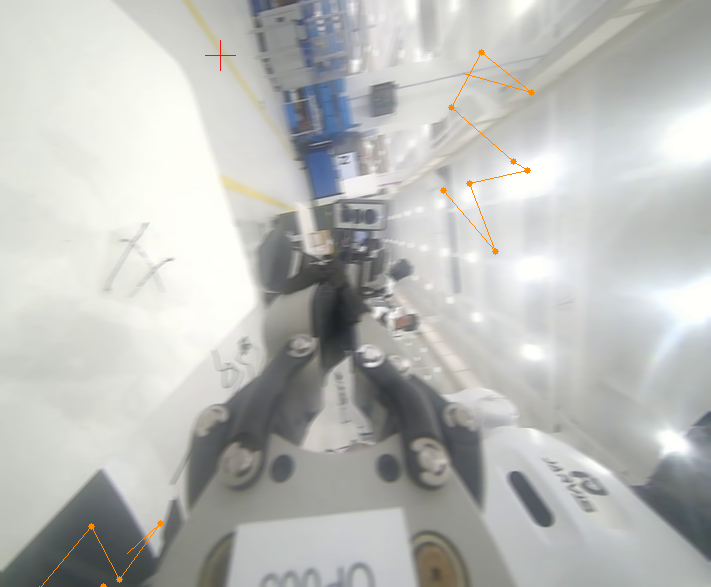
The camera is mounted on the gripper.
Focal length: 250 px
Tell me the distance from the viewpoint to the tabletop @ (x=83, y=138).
0.31 meters

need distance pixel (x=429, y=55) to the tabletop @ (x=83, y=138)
7.21 meters

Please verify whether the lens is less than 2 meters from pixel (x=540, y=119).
no

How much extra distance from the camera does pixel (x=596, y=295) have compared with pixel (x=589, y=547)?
3.13 meters

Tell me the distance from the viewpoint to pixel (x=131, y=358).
0.32 meters

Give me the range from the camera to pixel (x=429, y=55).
5.24 meters

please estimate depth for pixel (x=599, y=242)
3.34 meters

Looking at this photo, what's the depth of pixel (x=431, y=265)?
6.86 meters

